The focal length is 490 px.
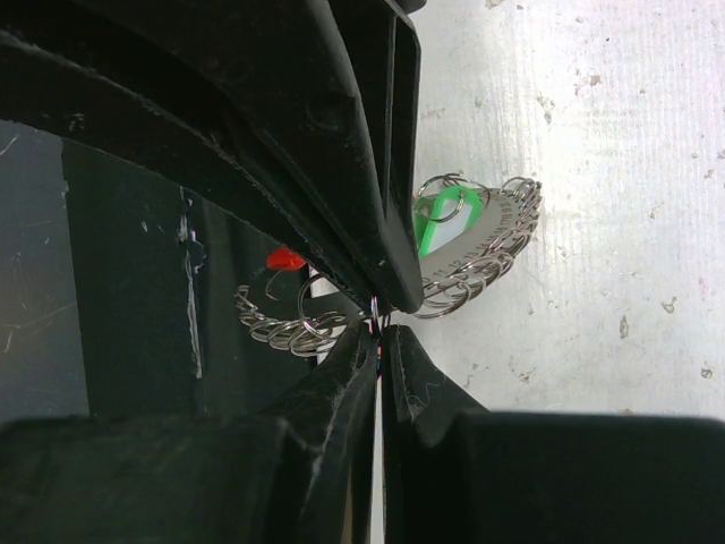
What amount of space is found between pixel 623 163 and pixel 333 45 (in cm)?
20.8

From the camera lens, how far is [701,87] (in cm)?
22.4

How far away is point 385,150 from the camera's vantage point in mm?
117

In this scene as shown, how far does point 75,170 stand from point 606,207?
0.939 feet

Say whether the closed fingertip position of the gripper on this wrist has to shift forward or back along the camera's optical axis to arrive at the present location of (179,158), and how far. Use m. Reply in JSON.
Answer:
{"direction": "back", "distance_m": 0.057}

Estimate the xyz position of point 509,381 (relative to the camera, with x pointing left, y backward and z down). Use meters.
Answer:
(-0.075, -0.246, 0.056)

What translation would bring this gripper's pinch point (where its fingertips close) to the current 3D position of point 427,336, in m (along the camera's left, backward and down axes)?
(-0.029, -0.103, 0.015)

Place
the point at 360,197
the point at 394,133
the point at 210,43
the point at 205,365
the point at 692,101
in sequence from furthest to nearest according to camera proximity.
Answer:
the point at 205,365 → the point at 692,101 → the point at 394,133 → the point at 360,197 → the point at 210,43

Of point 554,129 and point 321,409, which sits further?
point 554,129

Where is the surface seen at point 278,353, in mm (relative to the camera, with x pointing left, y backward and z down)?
(45, -269, 44)

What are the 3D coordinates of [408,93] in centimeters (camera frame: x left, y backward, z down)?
(-1.3, -13.5, -4.9)

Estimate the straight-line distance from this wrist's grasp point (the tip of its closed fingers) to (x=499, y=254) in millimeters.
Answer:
61

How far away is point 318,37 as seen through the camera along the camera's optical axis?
6.9 centimetres

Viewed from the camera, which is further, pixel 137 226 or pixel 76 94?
pixel 137 226

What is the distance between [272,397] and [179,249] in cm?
9.5

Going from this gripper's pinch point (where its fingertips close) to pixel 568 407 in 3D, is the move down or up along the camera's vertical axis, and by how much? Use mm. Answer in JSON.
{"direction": "down", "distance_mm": 50}

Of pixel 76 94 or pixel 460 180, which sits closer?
pixel 76 94

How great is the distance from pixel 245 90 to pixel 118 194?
0.770 feet

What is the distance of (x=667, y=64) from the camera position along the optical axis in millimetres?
226

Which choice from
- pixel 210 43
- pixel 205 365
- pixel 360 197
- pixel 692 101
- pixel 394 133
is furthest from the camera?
pixel 205 365

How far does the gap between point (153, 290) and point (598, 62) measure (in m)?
0.260

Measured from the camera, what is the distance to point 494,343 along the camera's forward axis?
247mm

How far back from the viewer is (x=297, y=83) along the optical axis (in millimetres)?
77

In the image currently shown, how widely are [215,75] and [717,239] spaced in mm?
246

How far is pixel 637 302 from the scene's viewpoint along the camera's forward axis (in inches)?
9.19

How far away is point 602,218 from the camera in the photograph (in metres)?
0.235

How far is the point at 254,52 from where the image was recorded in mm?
69
